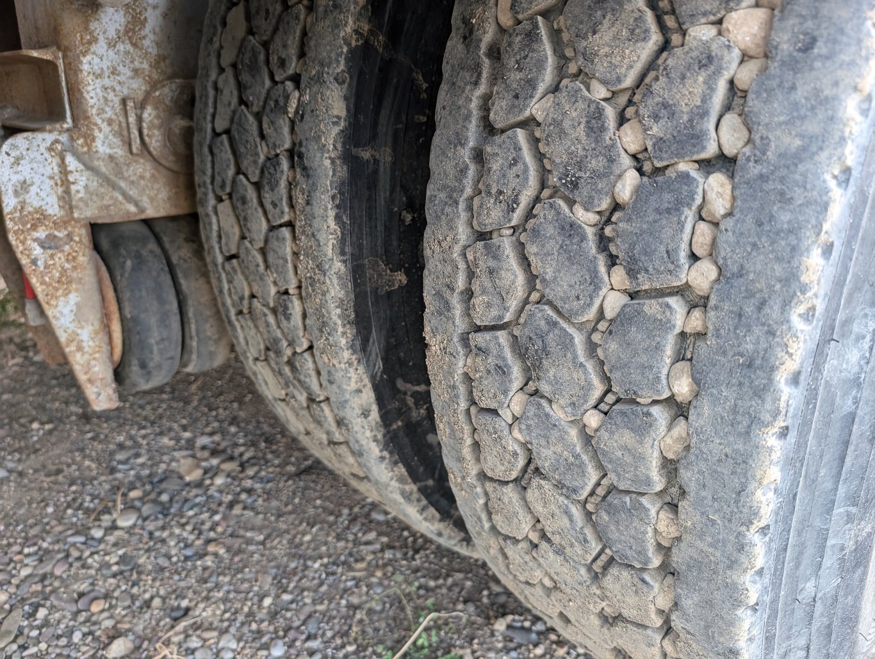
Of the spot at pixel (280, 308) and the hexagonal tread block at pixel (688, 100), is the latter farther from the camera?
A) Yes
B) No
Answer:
B) No
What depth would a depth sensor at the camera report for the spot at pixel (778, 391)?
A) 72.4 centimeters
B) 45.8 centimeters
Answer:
B) 45.8 centimeters
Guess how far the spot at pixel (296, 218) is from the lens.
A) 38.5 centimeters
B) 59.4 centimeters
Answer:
B) 59.4 centimeters
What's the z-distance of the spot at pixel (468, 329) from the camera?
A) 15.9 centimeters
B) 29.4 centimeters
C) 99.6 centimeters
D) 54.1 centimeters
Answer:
D) 54.1 centimeters
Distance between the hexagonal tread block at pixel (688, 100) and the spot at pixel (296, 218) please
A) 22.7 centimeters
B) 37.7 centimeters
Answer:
A) 22.7 centimeters
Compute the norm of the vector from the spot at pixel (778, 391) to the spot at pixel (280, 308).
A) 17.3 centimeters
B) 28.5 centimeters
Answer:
B) 28.5 centimeters
